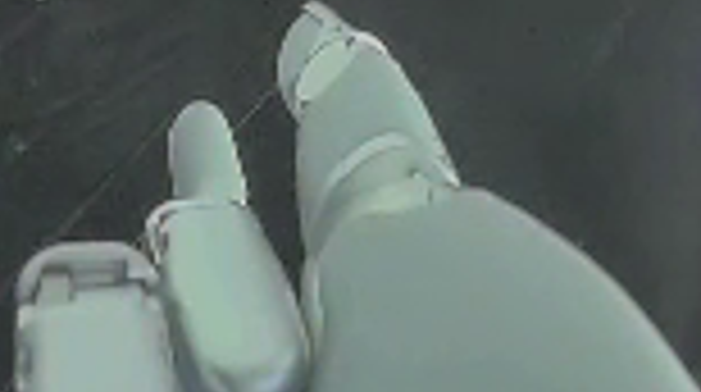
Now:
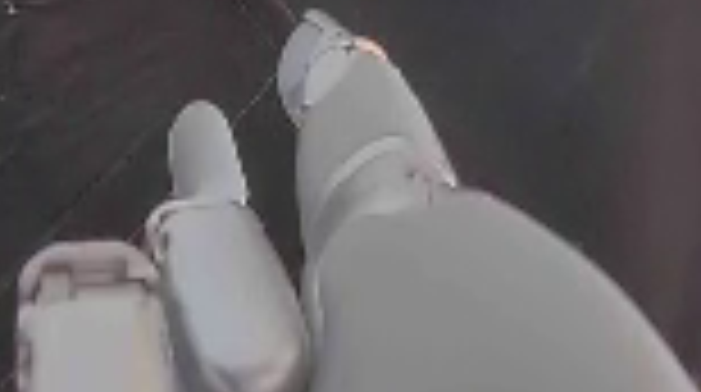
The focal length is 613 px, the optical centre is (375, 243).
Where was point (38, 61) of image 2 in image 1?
[65, 47]
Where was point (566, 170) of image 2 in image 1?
[583, 159]
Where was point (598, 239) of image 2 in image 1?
[615, 227]
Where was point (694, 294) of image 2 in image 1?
out of view
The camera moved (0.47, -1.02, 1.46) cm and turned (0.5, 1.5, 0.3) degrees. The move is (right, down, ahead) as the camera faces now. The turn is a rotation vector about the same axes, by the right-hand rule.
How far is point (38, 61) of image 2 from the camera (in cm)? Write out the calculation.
Same point in image 1: (65, 47)
Lens distortion: too large to triangulate
Depth by eye: about 72.5 cm
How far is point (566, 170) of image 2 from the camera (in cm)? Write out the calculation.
Same point in image 1: (583, 159)
Lens distortion: too large to triangulate
Depth by eye: about 97.5 cm
